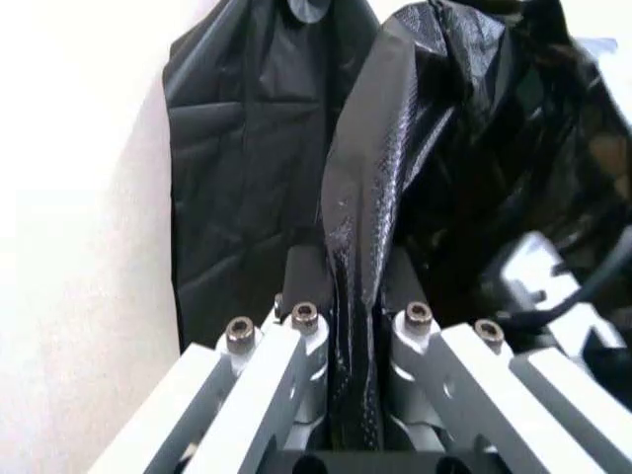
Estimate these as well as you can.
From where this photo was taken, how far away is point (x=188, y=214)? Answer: Around 287 mm.
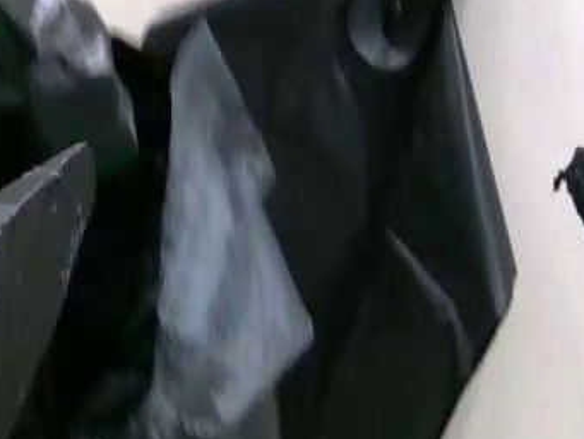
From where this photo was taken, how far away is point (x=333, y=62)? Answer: Around 392 mm.
